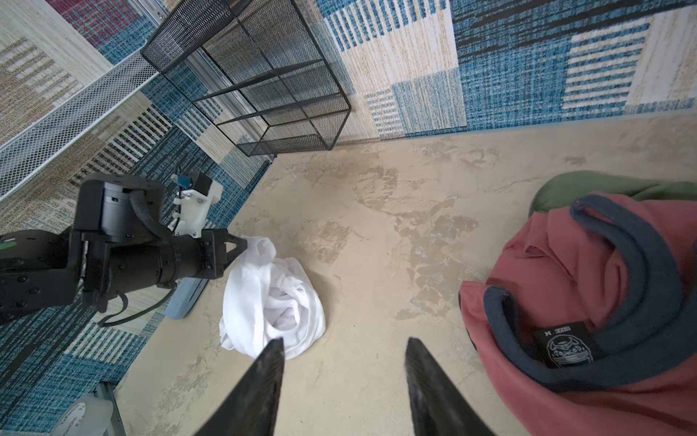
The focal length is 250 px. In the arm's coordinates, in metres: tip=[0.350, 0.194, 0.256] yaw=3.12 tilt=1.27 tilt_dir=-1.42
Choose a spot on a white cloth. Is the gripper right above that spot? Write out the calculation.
White cloth: at (272, 306)
Going straight down, the gripper lands at: (454, 420)
Error right in the picture ~ -0.222 m
Error up in the picture ~ 0.136 m
Picture right, in the arm's axes = (cos(yaw), sin(yaw)) = (cos(3.12), sin(3.12)) = (-1.000, 0.022)
Picture up, in the arm's axes = (-sin(yaw), cos(yaw)) = (-0.022, -1.000)
Move = error right * picture right + error up * picture up = -0.222 * (-1.000, 0.022) + 0.136 * (-0.022, -1.000) = (0.219, -0.141) m
New position = tip + move = (0.350, 0.194) + (0.219, -0.141) = (0.569, 0.053) m
Distance to move = sqrt(0.219**2 + (-0.141)**2) = 0.260 m
Lined up (within 0.02 m)? 0.260 >= 0.02, so no
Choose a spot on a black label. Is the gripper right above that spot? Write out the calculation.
Black label: at (567, 347)
Going straight down, the gripper lands at: (454, 420)
Error right in the picture ~ 0.106 m
Error up in the picture ~ 0.030 m
Picture right, in the arm's axes = (cos(yaw), sin(yaw)) = (cos(3.12), sin(3.12)) = (-1.000, 0.022)
Picture up, in the arm's axes = (-sin(yaw), cos(yaw)) = (-0.022, -1.000)
Move = error right * picture right + error up * picture up = 0.106 * (-1.000, 0.022) + 0.030 * (-0.022, -1.000) = (-0.107, -0.028) m
New position = tip + move = (0.350, 0.194) + (-0.107, -0.028) = (0.243, 0.166) m
Distance to move = sqrt((-0.107)**2 + (-0.028)**2) = 0.111 m
Lined up (within 0.02 m)? 0.111 >= 0.02, so no
